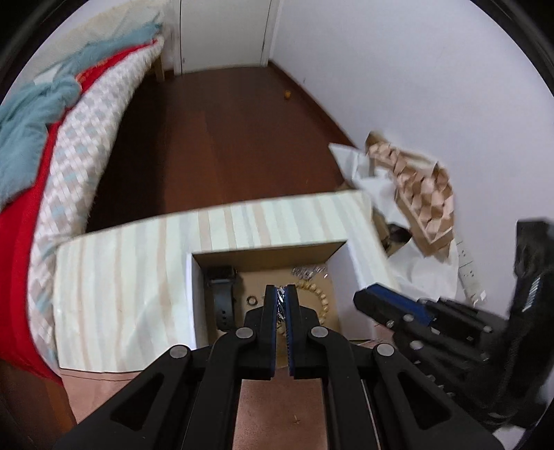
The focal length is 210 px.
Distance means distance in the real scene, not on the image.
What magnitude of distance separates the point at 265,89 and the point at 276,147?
0.754 meters

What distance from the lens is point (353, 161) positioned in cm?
76.0

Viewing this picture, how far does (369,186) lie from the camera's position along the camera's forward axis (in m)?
0.692

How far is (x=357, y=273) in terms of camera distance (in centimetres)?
21.9

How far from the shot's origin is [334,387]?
0.151 ft

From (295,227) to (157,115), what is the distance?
53.03 inches

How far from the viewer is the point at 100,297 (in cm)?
21.2

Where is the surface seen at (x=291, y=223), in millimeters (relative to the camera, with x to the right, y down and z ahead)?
(18, -17, 317)

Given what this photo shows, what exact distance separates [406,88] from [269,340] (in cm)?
97.6

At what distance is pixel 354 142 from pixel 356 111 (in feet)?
0.605

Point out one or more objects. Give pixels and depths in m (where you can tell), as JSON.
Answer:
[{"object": "open white box", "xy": [189, 298], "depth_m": 0.180}, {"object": "silver link chain", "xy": [281, 307]}, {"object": "small ring", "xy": [251, 300]}, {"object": "black watch", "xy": [221, 301], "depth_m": 0.201}]

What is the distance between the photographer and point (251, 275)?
0.269m

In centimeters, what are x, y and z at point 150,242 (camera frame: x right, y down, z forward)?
(-18.3, 1.1, 26.4)

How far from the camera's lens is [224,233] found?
0.291 m

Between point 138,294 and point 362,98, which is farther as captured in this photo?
point 362,98

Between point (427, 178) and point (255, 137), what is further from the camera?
point (255, 137)

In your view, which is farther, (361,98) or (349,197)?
(361,98)

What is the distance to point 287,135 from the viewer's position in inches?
43.60
